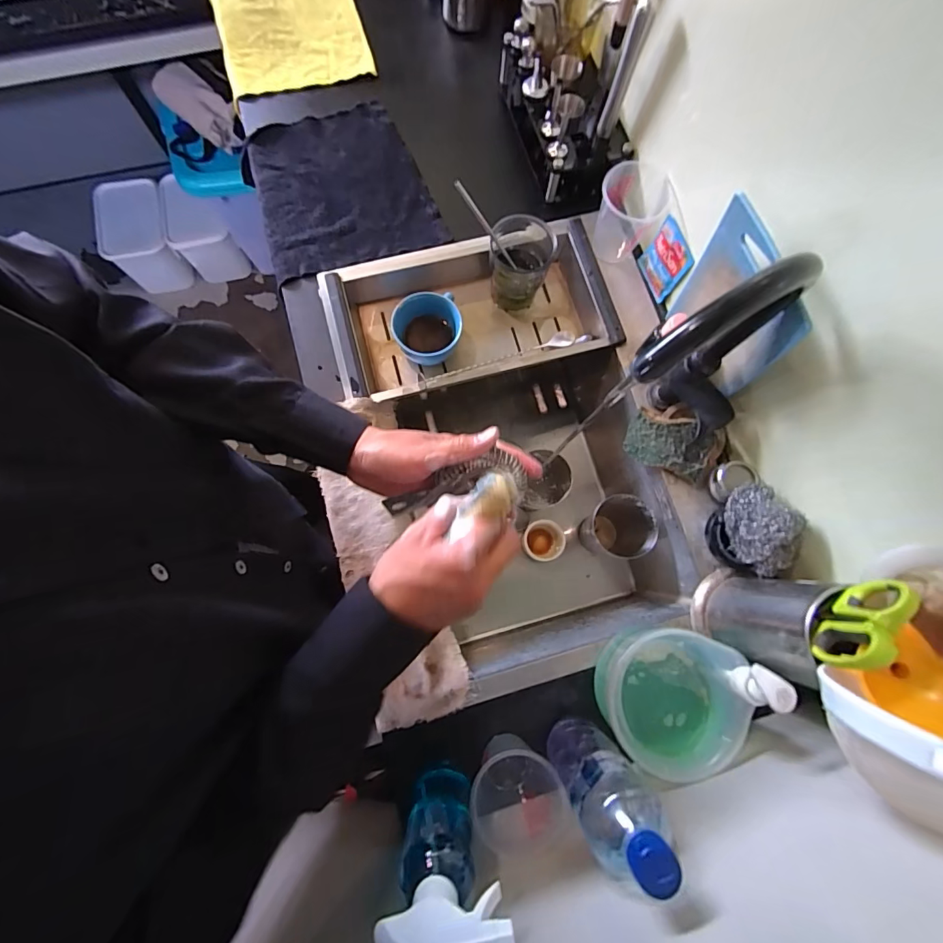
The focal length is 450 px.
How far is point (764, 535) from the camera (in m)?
0.463
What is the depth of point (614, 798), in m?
0.366
